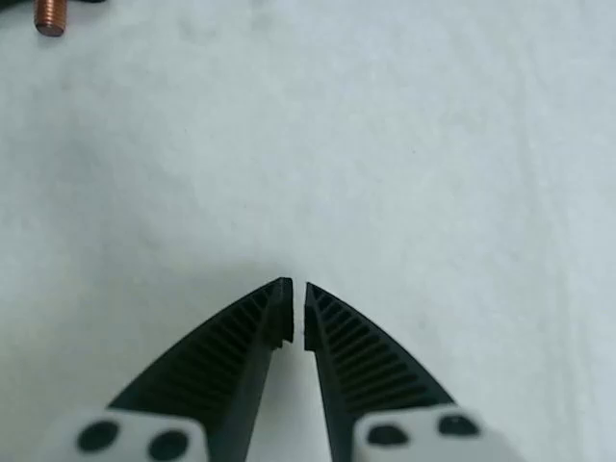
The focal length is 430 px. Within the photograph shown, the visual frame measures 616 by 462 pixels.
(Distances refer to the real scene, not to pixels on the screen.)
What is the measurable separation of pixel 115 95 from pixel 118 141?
0.016m

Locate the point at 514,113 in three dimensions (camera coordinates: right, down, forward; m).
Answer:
(0.064, -0.038, 0.142)

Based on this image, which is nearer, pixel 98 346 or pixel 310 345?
pixel 310 345

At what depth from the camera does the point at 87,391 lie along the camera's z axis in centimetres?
13.7

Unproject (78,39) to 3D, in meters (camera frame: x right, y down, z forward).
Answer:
(-0.083, -0.067, 0.152)

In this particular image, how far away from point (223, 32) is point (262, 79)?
22 mm

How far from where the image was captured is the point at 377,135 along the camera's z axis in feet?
0.471

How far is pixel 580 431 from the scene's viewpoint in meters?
0.130

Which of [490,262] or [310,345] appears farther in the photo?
[490,262]

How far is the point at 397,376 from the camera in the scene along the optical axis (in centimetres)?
9.2

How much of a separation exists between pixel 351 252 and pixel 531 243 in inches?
2.24

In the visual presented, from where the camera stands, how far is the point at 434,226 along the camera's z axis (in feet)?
0.457

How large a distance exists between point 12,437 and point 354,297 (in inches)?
4.62

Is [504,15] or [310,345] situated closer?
[310,345]

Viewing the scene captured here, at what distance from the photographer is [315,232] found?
0.464 ft

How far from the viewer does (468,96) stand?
14.3 centimetres

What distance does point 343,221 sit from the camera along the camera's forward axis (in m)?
0.139
